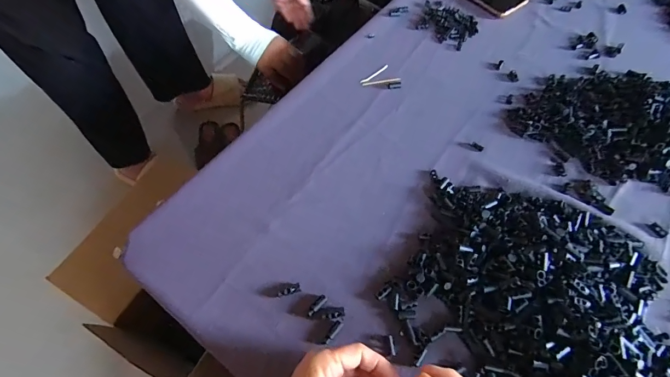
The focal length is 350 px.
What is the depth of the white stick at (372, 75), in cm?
52.9
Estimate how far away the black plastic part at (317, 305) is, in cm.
35.7
